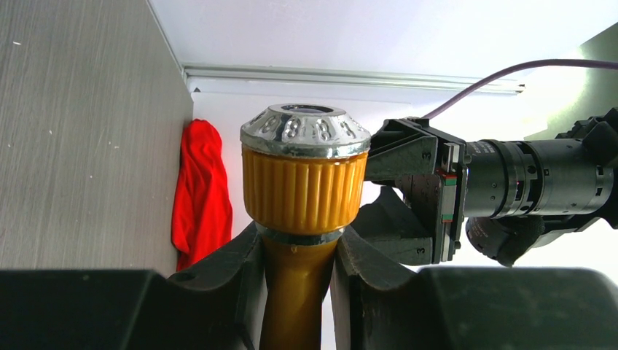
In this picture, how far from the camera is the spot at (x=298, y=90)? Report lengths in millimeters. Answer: 849 mm
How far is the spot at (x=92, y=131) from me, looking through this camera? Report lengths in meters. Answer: 0.327 m
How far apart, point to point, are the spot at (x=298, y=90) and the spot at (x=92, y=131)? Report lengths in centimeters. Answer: 59.2 cm
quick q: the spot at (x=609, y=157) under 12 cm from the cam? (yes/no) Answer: No
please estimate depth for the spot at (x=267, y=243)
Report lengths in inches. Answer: 3.8 in
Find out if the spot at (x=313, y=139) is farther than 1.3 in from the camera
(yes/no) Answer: Yes
